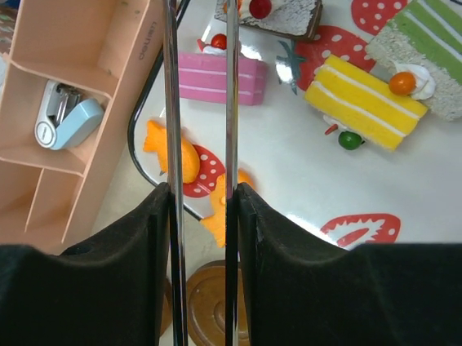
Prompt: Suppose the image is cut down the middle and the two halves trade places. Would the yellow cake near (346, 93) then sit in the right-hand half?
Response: no

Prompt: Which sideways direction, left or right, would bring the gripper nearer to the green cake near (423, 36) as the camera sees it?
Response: right

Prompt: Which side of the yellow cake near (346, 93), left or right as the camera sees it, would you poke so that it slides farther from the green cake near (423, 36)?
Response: right

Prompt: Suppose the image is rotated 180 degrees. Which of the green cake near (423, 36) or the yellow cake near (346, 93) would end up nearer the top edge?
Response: the yellow cake

